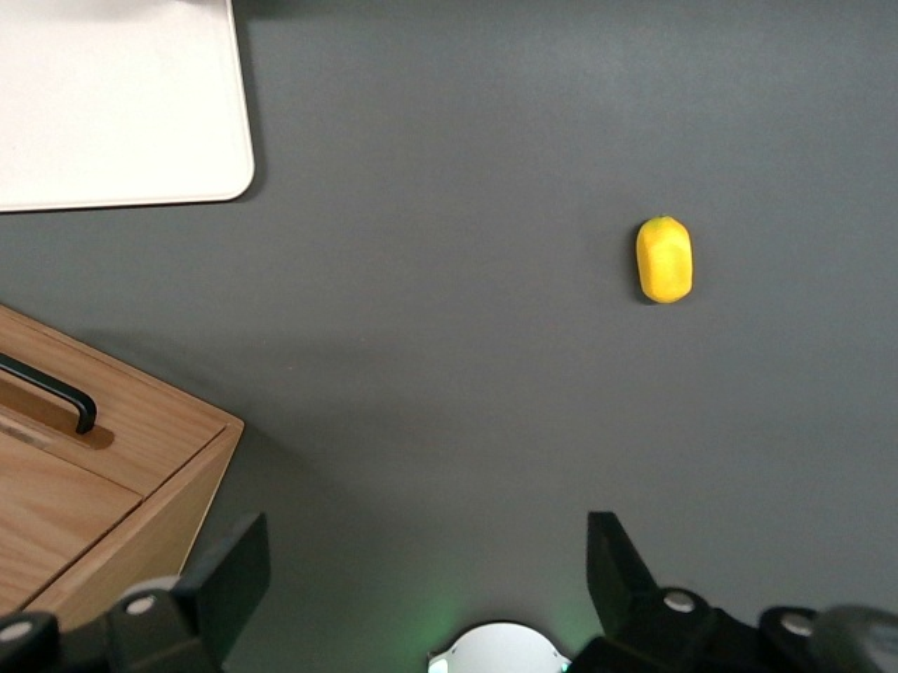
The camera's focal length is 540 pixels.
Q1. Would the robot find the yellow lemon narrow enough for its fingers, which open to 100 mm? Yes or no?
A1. Yes.

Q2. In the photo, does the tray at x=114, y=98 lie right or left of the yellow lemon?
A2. Left.

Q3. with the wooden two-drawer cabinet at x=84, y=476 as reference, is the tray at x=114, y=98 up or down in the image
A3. Up.

